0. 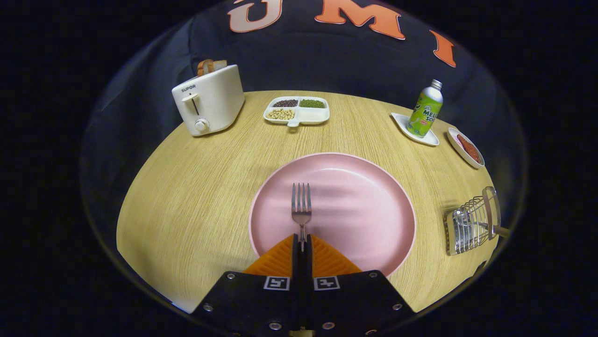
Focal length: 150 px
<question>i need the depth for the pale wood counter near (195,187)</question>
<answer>It's about 21.2 cm away.</answer>
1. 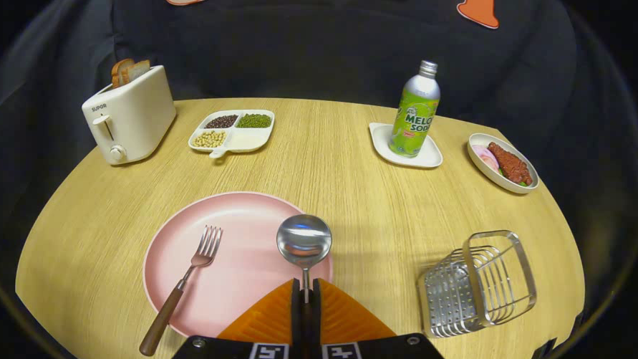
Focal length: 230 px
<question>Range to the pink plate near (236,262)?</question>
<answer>It's about 22.7 cm away.</answer>
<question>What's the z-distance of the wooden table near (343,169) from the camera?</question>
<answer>About 37.1 cm from the camera.</answer>
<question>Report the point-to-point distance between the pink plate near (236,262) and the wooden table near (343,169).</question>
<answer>They're about 22.7 cm apart.</answer>
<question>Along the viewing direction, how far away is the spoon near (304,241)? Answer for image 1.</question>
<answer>14.9 cm, roughly.</answer>
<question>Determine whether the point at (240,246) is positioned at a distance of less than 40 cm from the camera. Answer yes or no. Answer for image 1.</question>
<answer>yes</answer>
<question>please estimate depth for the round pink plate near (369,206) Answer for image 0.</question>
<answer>Depth: 18.9 cm.</answer>
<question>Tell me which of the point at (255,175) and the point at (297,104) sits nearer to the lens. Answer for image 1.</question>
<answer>The point at (255,175) is the nearer one.</answer>
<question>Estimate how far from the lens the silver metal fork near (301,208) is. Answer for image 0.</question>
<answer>18.0 cm.</answer>
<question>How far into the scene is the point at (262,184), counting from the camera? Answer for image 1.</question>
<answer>33.3 cm or so.</answer>
